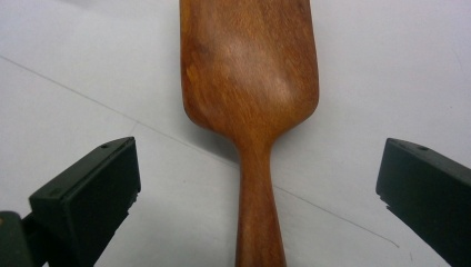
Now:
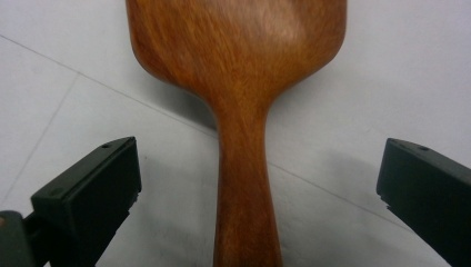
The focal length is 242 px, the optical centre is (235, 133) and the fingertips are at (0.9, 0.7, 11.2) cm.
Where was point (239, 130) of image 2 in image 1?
[253, 159]
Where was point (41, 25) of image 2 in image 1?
[114, 89]
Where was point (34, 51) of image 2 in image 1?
[108, 107]
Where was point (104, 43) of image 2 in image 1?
[157, 102]
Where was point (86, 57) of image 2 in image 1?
[143, 111]
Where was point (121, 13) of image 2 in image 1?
[176, 87]
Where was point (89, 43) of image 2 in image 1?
[146, 102]
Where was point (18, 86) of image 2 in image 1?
[94, 130]
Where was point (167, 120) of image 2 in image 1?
[200, 155]
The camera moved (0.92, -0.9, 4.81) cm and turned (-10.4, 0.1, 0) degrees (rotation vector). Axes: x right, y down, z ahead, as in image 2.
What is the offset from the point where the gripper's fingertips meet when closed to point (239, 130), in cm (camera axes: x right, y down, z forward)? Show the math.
In image 1: (253, 159)
Lens distortion: small
Without the rotation = (253, 159) rotated by (10.4, -0.1, 0) degrees = (253, 115)
Shift in y = 115 - 130 = -15 px
Pixels from centre = 115 - 133 = -18 px
Depth = (focal length * move down - pixels from centre * move ahead) / shift = (242 * (-0.9) - (-18) * 4.81) / (-15) = (-217.8 - (-86.58)) / (-15) = -131.22 / (-15) = 8.7 cm
Right of the camera = (x - centre x) * depth / focal length = (239 - 235) * 8.7 / 242 = 0.1 cm
Down from the camera = (y - centre y) * depth / focal length = (130 - 133) * 8.7 / 242 = -0.1 cm
From the fingertips = (right, down, depth) - fingertips = (0.1, -0.1, 8.7) - (0.9, 0.7, 11.2) = (-0.8, -0.8, -2.5) cm
Between the fingers? maybe
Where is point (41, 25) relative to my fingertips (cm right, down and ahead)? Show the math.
In image 1: (114, 89)
Lens distortion: small
Without the rotation = (114, 89) rotated by (10.4, -0.1, 0) degrees = (107, 41)
Shift in x = 107 - 41 = 66 px
Pixels from centre = 107 - 235 = -128 px
Depth = (focal length * move right - pixels from centre * move ahead) / shift = (242 * 0.92 - (-128) * 4.81) / 66 = (222.64 - (-615.68)) / 66 = 838.32 / 66 = 12.7 cm
Right of the camera = (x - centre x) * depth / focal length = (41 - 235) * 12.7 / 242 = -10.2 cm
Down from the camera = (y - centre y) * depth / focal length = (25 - 133) * 12.7 / 242 = -5.7 cm
From the fingertips = (right, down, depth) - fingertips = (-10.2, -5.7, 12.7) - (0.9, 0.7, 11.2) = (-11.1, -6.4, 1.5) cm
Between the fingers? no
